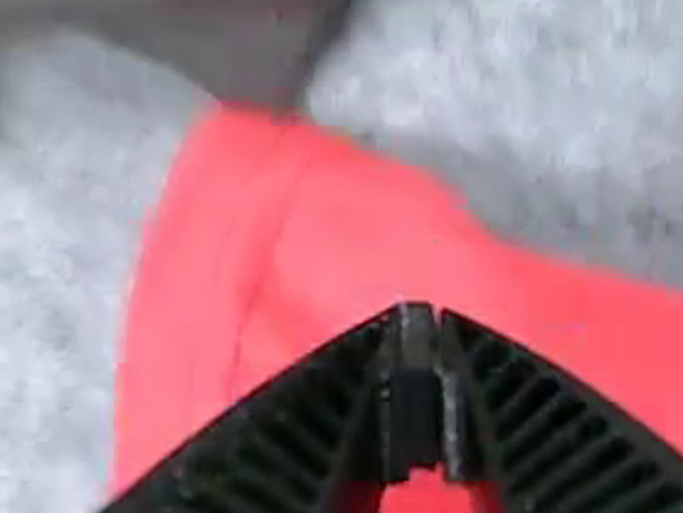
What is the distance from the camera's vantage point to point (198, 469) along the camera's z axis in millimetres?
101

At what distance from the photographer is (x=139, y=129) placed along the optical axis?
0.16m

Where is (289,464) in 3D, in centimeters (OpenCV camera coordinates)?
(-0.4, 1.8, 10.1)

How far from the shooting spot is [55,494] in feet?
0.62

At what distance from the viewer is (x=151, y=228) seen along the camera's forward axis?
16.8cm

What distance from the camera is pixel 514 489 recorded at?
0.10 meters

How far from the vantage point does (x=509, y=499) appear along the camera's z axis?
0.10 meters

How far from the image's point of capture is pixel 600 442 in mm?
100

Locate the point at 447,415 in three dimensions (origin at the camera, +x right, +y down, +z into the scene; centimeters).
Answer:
(1.1, 1.6, 11.3)

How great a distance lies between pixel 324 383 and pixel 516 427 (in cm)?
2.0

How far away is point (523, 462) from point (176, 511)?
29 mm

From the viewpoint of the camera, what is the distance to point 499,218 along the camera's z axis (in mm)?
165

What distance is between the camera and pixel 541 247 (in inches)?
6.54

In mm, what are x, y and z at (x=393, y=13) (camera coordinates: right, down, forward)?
(7, -34, 153)

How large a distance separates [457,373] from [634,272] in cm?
6.3
